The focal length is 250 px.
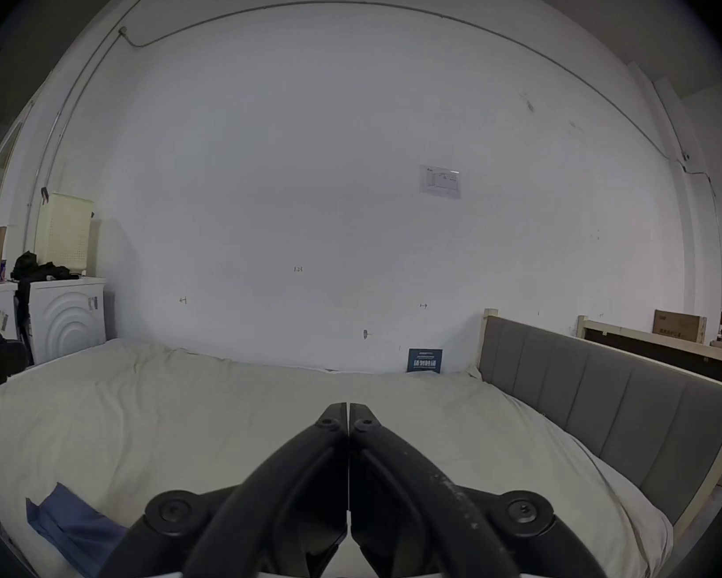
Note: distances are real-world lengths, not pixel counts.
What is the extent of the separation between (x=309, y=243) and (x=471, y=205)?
853 millimetres

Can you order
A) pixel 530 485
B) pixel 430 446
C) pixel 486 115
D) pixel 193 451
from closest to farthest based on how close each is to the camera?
pixel 530 485 < pixel 193 451 < pixel 430 446 < pixel 486 115

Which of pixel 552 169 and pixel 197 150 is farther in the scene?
pixel 552 169

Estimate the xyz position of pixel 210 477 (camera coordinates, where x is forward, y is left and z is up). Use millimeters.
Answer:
(350, 305, -383)

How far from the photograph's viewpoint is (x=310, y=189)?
1.144m

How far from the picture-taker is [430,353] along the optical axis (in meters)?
1.199

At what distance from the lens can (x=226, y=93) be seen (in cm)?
108.2

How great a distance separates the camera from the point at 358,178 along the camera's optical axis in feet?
3.796

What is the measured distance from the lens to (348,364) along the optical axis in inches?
46.19

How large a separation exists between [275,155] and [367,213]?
571 mm

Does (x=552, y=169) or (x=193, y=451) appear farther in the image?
(x=552, y=169)

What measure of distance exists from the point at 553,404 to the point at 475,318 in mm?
675

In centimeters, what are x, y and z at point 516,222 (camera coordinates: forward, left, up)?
(121.4, -87.4, 38.0)

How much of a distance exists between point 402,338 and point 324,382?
17.14 inches

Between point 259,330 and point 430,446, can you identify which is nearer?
point 430,446

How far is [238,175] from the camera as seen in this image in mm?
1117

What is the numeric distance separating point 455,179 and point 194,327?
1.579m

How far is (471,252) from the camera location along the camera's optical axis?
120.2 cm

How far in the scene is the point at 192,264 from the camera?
1.115 m

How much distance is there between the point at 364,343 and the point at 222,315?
72.6cm

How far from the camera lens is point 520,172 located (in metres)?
1.207

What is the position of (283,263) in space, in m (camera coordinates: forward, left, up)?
(1.146, 0.368, 0.121)

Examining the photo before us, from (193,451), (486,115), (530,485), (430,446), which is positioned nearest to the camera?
(530,485)
